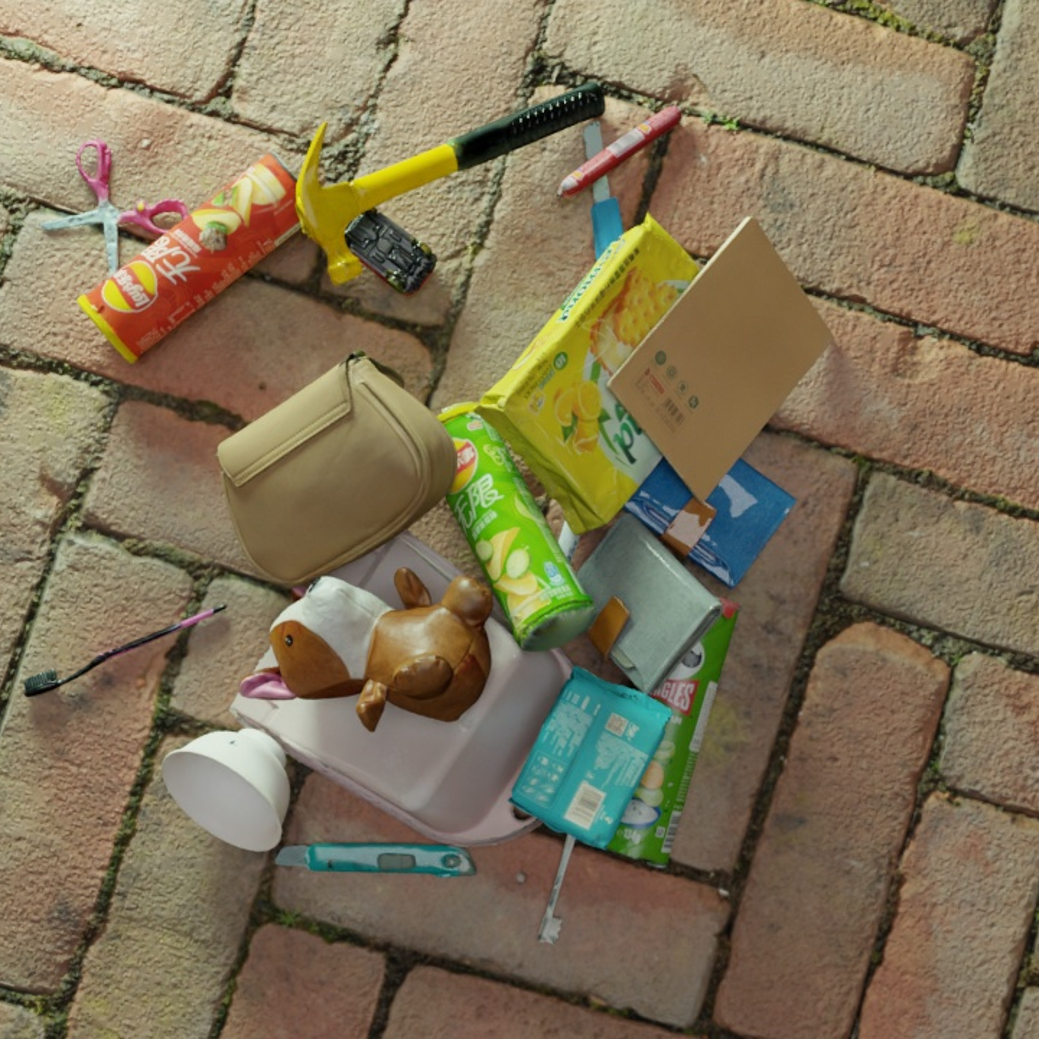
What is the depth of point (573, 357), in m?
1.10
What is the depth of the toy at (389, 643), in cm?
106.5
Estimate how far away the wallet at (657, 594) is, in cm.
112.6
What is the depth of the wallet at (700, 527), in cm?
117.8
